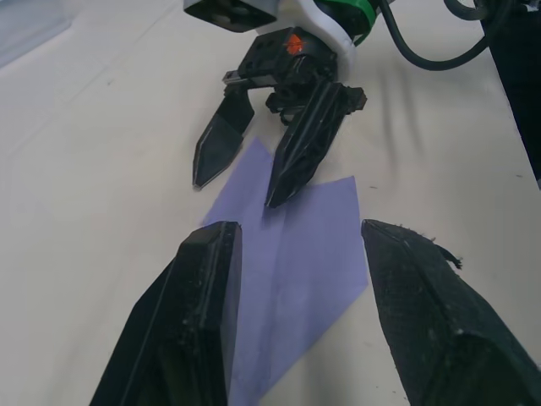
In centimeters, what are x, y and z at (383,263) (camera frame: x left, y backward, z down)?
(-2.9, -8.5, 1.5)

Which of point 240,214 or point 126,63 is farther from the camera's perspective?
point 126,63

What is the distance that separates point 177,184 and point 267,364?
0.434 feet

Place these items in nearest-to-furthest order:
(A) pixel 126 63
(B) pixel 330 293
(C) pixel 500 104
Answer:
(B) pixel 330 293 < (C) pixel 500 104 < (A) pixel 126 63

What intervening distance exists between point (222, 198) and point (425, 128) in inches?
5.98

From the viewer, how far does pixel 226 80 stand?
0.223 metres

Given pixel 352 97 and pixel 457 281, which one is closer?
pixel 457 281

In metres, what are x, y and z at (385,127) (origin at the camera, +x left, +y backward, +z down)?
(-0.083, -0.240, -0.054)

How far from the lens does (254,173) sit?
228 millimetres

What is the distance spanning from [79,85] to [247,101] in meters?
0.218

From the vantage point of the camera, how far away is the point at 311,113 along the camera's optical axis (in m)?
0.177

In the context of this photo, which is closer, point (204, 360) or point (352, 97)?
point (204, 360)

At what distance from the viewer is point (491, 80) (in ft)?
0.843

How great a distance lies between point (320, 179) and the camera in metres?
0.215

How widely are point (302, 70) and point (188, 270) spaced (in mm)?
147

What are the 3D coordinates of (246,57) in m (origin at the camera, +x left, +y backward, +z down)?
(0.015, -0.204, -0.089)

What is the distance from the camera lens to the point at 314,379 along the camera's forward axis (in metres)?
0.148

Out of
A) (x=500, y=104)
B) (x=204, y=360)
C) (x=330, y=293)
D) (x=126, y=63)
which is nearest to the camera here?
(x=204, y=360)

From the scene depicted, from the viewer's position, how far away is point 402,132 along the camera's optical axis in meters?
0.235

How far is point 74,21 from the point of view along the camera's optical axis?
456 millimetres

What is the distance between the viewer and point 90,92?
1.087 ft

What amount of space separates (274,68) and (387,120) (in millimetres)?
105

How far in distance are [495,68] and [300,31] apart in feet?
0.602
